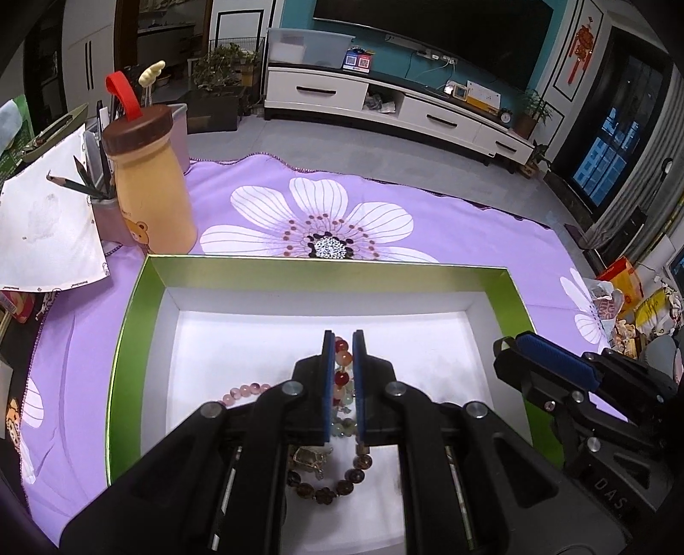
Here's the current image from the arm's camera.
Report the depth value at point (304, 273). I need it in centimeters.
16.7 centimeters

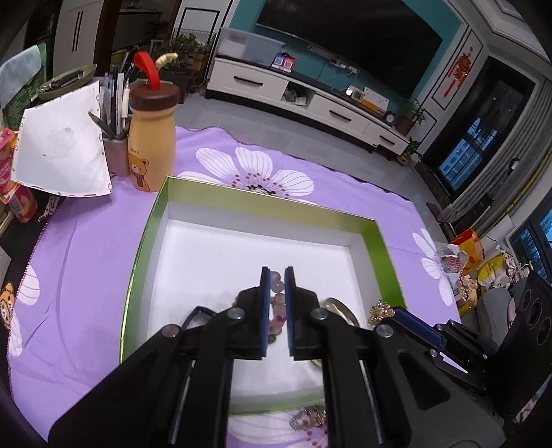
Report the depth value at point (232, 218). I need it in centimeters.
24.9 centimeters

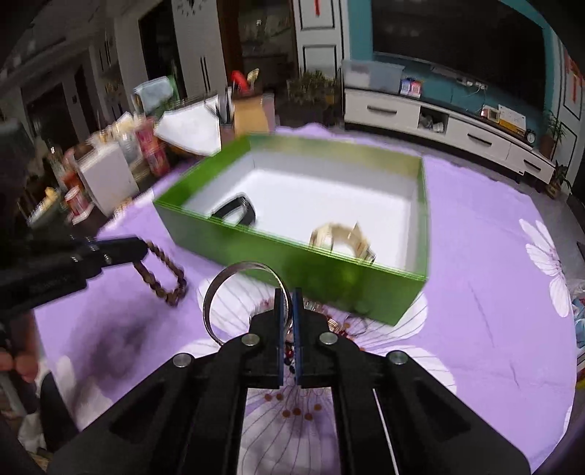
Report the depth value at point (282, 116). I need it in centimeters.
167.9 centimeters

